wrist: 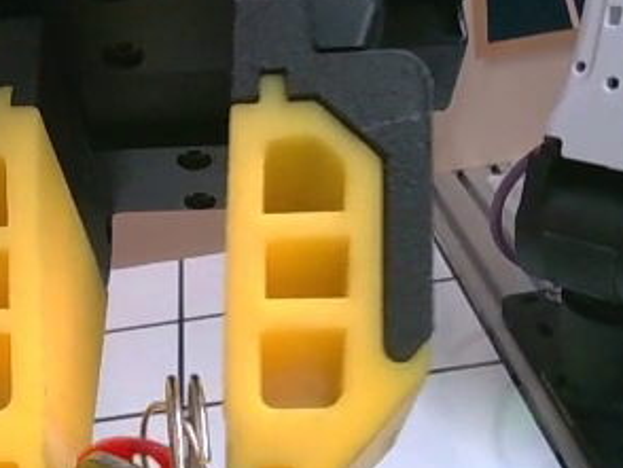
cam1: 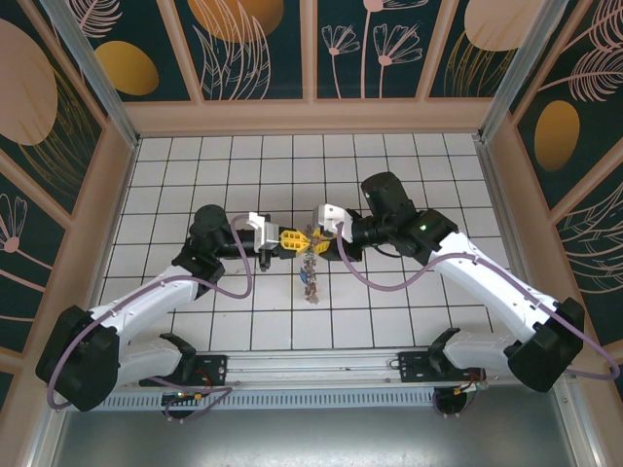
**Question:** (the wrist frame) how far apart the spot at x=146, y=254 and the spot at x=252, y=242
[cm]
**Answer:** 63.2 cm

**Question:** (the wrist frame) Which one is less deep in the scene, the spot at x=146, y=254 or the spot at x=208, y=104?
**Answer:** the spot at x=208, y=104

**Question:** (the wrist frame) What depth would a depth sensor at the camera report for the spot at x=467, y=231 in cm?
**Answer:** 67.8 cm

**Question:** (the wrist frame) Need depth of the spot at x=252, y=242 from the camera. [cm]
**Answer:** 10.8 cm

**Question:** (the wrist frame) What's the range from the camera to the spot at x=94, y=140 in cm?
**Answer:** 15.0 cm

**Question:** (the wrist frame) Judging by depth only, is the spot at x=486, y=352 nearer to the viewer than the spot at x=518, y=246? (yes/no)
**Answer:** no

